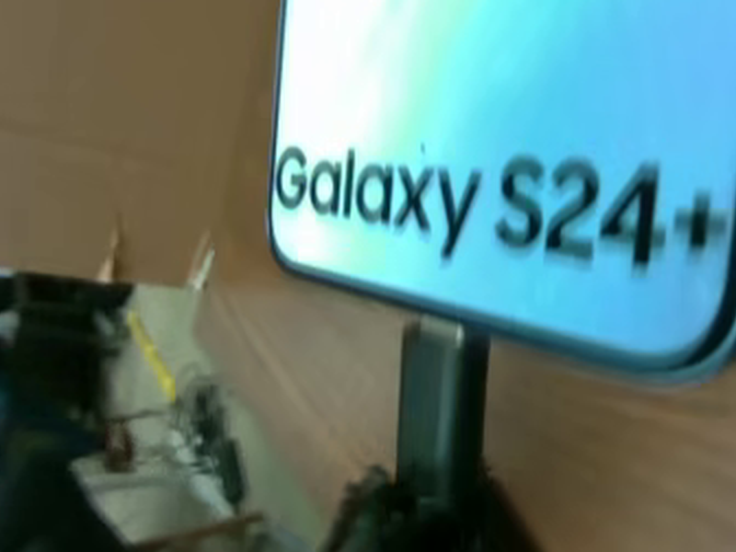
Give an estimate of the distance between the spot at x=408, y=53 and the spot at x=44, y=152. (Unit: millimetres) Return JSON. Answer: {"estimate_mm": 768}
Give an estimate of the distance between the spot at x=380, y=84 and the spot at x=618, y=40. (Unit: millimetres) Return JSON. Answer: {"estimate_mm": 32}
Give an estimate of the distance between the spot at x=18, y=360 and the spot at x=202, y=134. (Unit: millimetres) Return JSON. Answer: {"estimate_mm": 3086}
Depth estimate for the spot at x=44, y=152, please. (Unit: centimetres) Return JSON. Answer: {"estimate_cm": 76.8}
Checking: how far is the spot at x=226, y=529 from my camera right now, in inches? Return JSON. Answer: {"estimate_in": 93.3}
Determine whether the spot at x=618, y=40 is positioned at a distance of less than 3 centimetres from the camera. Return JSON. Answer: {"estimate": false}
